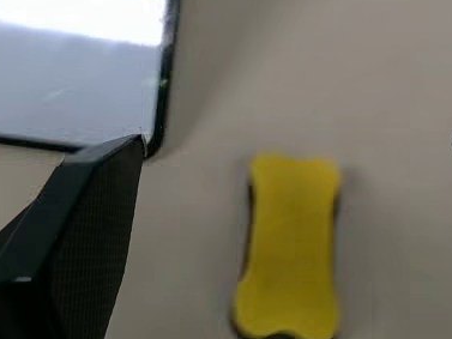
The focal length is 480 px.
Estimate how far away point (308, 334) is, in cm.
16.0
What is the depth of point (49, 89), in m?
0.202
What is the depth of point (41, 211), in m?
0.067
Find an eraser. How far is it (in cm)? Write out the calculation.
Location: (290, 253)
Opposite edges: (247, 246), (334, 258)
Size in pixels = sqrt((334 - 247)^2 + (258 - 246)^2) = 88 px
Actual size: about 3.2 cm
Distance = focal length * actual size / size in pixels = 480 * 3.2 / 88 = 17.5 cm
